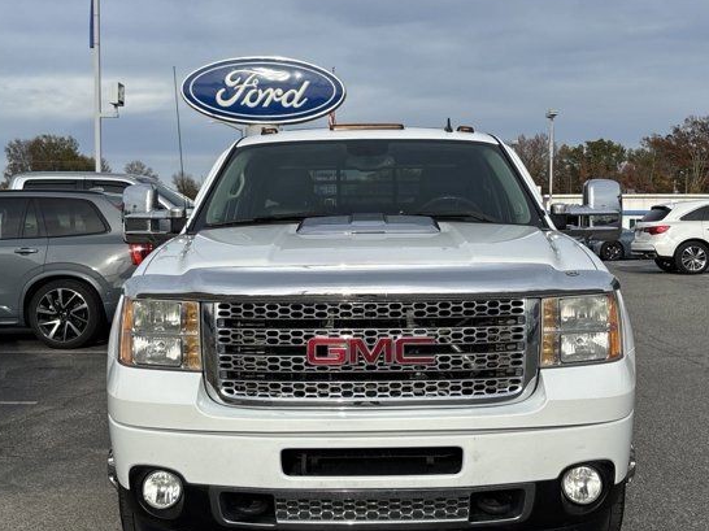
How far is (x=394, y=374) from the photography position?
3020mm

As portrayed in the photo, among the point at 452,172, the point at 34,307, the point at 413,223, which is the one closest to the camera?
the point at 413,223

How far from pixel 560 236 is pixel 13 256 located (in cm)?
727

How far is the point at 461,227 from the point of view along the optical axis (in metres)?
4.06

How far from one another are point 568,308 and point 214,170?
2.35 meters

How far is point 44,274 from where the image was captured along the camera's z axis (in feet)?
31.0

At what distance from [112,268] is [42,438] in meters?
3.93

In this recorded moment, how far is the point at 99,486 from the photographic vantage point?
15.2 ft

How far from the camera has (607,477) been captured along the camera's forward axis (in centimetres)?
306

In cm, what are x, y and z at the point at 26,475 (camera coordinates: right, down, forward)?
(-182, 117, 486)

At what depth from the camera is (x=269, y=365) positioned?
3.01 metres

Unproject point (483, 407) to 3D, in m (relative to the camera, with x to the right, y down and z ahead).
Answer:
(0.44, 0.48, 2.99)

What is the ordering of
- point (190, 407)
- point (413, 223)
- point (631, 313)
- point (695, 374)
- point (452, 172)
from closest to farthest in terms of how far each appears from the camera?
point (190, 407) → point (413, 223) → point (452, 172) → point (695, 374) → point (631, 313)

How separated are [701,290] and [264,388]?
44.3 feet

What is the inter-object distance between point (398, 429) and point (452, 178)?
84.1 inches

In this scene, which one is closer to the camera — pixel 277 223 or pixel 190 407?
pixel 190 407

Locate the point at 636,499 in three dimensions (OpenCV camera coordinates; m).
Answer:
(1.40, 1.16, 4.32)

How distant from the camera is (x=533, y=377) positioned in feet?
9.95

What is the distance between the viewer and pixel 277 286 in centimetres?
296

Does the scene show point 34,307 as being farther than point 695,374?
Yes

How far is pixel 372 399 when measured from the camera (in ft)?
9.85

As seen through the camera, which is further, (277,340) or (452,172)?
(452,172)

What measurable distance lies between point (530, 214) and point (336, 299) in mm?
1813
